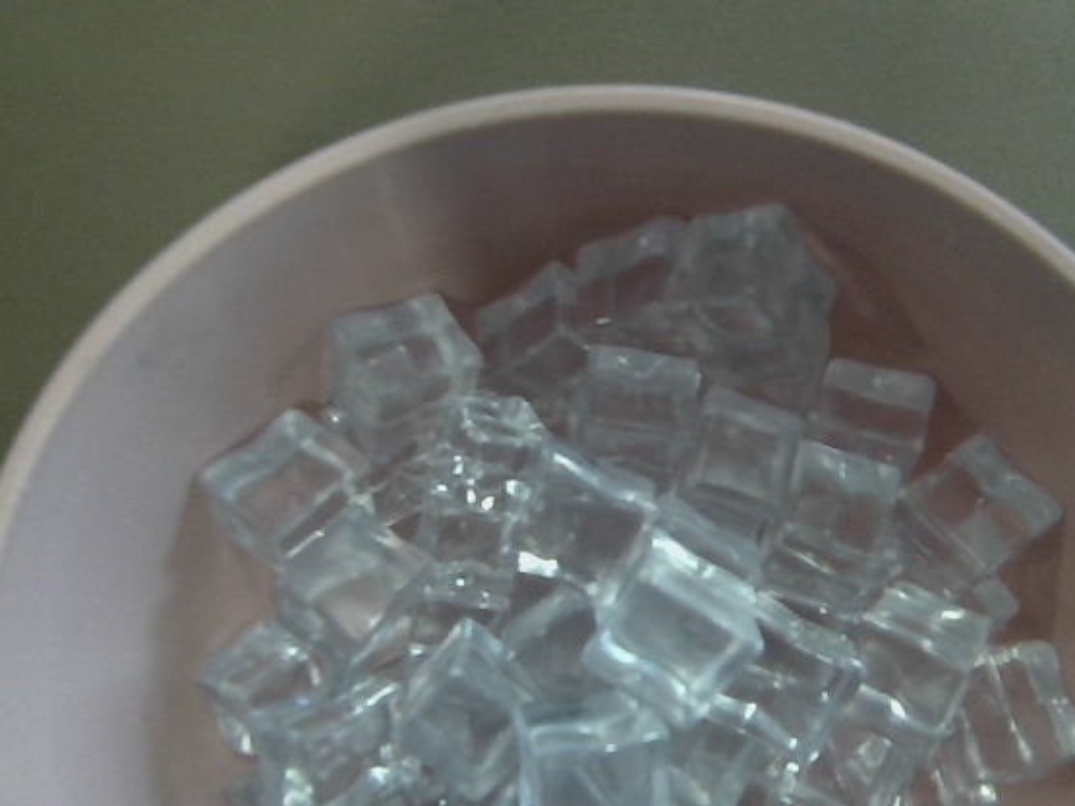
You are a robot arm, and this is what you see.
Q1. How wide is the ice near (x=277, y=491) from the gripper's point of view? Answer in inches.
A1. 1.1 in.

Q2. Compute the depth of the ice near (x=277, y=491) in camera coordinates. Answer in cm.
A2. 17.4 cm.

